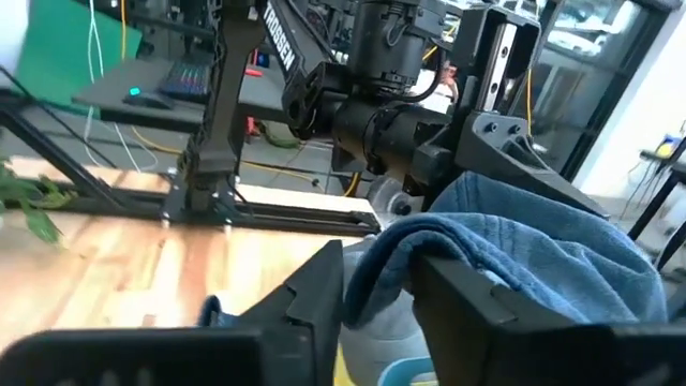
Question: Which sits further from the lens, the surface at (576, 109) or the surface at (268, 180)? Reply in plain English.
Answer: It would be the surface at (576, 109).

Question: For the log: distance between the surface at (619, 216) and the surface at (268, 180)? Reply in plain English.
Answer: It comes to 3.70 m.

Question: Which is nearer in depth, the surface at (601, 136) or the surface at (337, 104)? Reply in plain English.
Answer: Looks like the surface at (337, 104).

